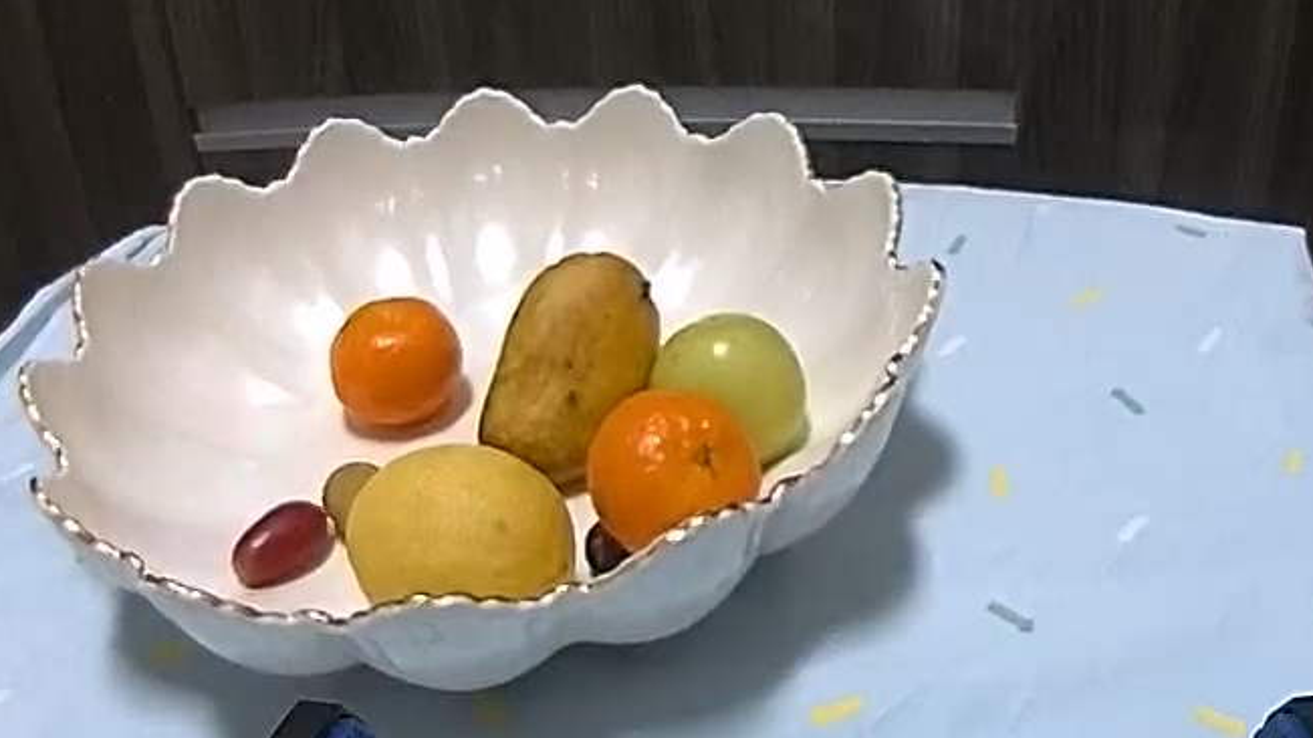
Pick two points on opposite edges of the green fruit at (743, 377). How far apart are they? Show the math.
Physical size: about 4.7 cm
Opposite edges: (676, 331), (806, 420)
Size in the image = sqrt((806 - 676)^2 + (420 - 331)^2) = 158 px
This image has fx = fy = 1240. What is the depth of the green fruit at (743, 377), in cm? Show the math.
Distance from the camera = focal length * physical size / size in the image = 1240 * 4.7 / 158 = 36.9 cm
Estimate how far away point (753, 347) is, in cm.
36.8
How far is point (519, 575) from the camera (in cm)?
29.7
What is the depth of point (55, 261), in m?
0.88
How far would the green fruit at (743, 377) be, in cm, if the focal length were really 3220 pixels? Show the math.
Distance from the camera = focal length * physical size / size in the image = 3220 * 4.7 / 158 = 95.8 cm
